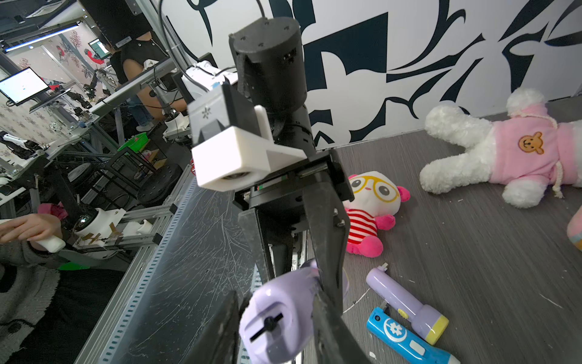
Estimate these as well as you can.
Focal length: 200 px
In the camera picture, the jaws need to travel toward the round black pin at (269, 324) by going down.
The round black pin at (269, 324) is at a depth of 4 inches.
